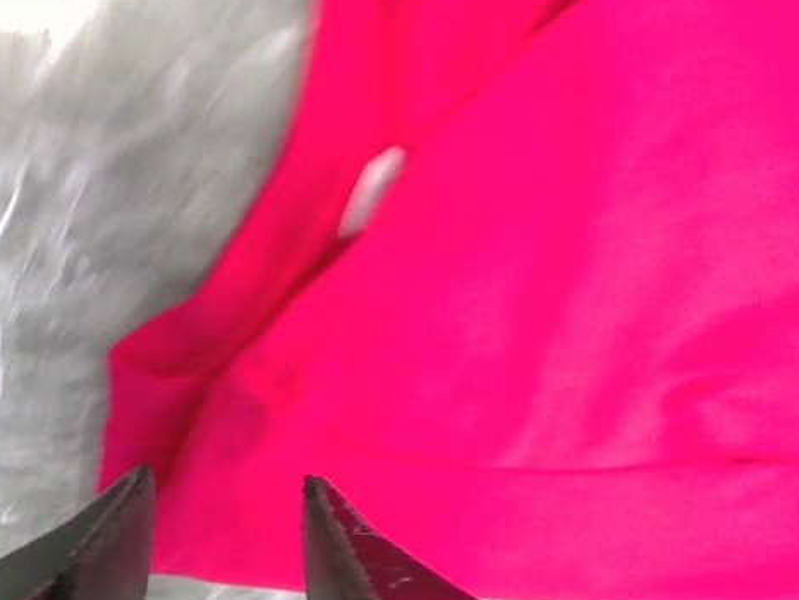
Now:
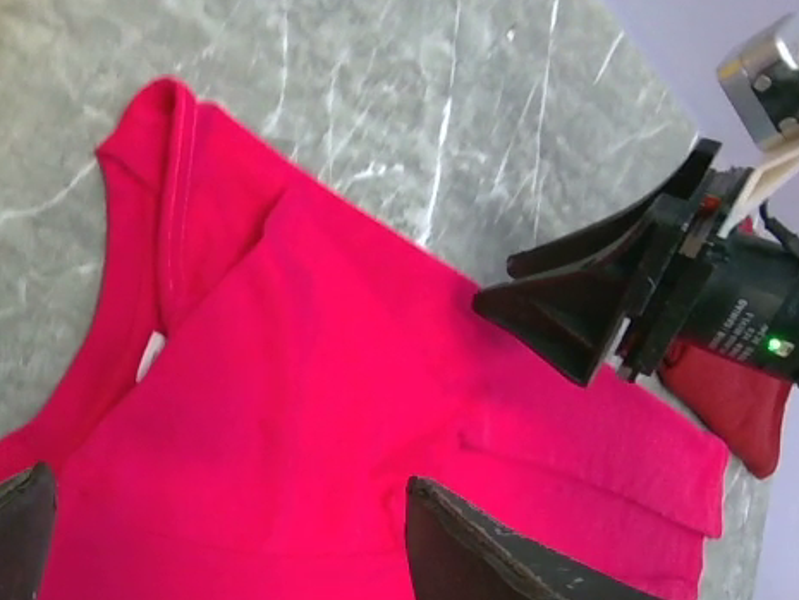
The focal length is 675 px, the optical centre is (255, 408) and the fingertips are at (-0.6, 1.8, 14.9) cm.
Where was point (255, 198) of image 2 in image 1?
out of view
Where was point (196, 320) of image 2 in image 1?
[447, 136]
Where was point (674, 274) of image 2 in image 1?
out of view
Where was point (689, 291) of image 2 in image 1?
out of view
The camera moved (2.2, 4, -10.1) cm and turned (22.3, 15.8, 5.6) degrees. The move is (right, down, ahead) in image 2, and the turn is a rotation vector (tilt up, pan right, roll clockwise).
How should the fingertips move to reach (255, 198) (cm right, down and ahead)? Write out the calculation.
Match in image 1: out of view, so can't triangulate
Depth ≈ 32.9 cm
Right of the camera = (x − centre x) × depth / focal length = (255 − 255) × 32.9 / 675 = 0.0 cm
Down from the camera = (y − centre y) × depth / focal length = (198 − 408) × 32.9 / 675 = -10.2 cm
From the fingertips = (right, down, depth) − fingertips = (0.0, -10.2, 32.9) − (-0.6, 1.8, 14.9) = (0.6, -12.0, 18.0) cm
Would the fingertips close on that exact spot? no
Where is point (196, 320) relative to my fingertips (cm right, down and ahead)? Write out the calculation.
Match in image 1: (447, 136)
Lens distortion: small
Corrected for the turn = (447, 136) rotated by (-22.3, -15.8, -5.6) degrees = (235, 411)
Parallax in y = 411 − 320 = 91 px
Pixels from centre = 411 − 408 = 3 px
Depth = (focal length × move down − pixels from centre × move ahead) / parallax = (675 × 4 − 3 × (-10.1)) / 91 = (2700 − (-30.3)) / 91 = 2730.3 / 91 = 30.0 cm
Right of the camera = (x − centre x) × depth / focal length = (196 − 255) × 30.0 / 675 = -2.6 cm
Down from the camera = (y − centre y) × depth / focal length = (320 − 408) × 30.0 / 675 = -3.9 cm
From the fingertips = (right, down, depth) − fingertips = (-2.6, -3.9, 30.0) − (-0.6, 1.8, 14.9) = (-2.0, -5.7, 15.1) cm
Would the fingertips close on that exact spot? no
